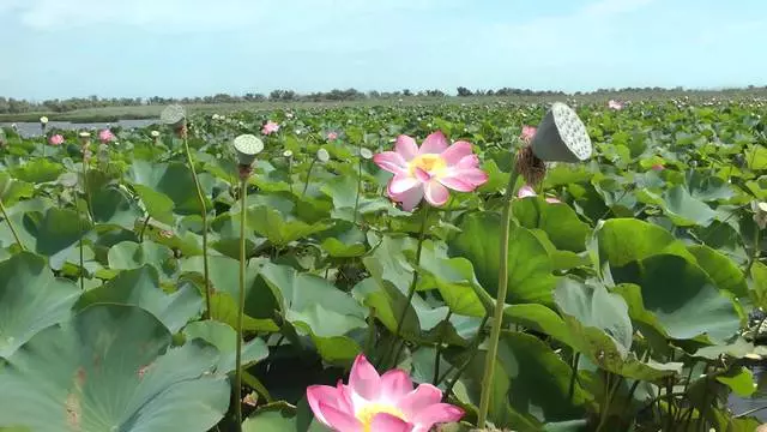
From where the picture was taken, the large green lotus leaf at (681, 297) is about 2.62 m away.
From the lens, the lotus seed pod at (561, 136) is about 1.86 m away.
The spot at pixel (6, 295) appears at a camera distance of 2.68 m.
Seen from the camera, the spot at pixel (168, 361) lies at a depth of 2.27 m.
